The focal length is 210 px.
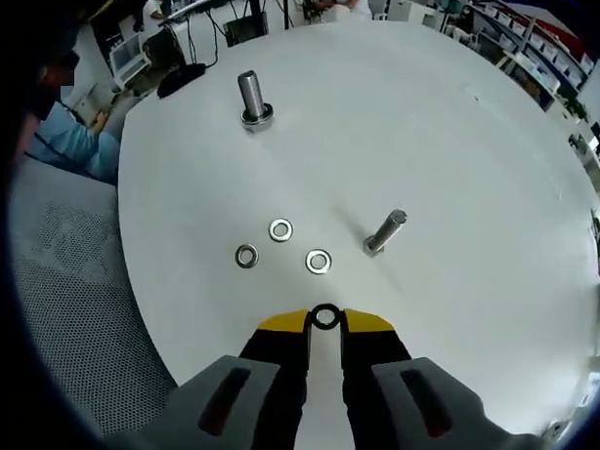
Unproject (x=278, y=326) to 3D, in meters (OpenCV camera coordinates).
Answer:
(-0.011, 0.048, 0.089)

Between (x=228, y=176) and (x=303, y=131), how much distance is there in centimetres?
9.3

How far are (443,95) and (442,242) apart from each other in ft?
0.881

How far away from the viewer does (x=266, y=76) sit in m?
0.265

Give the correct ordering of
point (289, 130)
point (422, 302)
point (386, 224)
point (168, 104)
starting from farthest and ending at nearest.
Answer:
point (168, 104), point (289, 130), point (422, 302), point (386, 224)

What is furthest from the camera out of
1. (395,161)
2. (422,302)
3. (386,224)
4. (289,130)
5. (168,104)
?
(168,104)

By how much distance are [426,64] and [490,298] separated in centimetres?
44.9

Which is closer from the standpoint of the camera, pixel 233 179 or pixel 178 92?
pixel 233 179

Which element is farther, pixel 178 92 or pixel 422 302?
pixel 178 92

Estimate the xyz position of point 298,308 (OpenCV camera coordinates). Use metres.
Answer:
(-0.002, 0.064, 0.148)

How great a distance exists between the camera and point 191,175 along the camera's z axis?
0.203 metres

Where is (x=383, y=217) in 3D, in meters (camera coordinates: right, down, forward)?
(0.071, -0.007, 0.166)

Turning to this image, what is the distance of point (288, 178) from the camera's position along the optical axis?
0.617 ft

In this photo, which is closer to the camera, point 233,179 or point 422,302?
point 422,302

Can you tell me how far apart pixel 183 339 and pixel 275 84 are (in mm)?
334

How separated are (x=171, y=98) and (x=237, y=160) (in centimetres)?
27.5

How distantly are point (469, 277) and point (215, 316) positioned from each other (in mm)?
227

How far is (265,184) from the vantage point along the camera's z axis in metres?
0.188

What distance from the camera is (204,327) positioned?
5.78 inches

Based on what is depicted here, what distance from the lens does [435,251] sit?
0.150 meters

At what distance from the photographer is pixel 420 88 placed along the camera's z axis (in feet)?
0.771

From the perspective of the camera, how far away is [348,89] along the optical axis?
0.771 feet

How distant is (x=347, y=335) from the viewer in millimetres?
78
